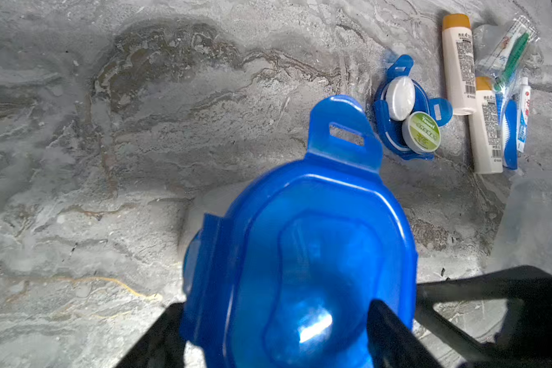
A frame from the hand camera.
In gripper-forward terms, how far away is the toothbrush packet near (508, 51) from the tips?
32.0 cm
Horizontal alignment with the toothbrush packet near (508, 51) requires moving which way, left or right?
Right
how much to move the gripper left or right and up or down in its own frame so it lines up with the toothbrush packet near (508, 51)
Right: 30.3 cm and up: 4.5 cm
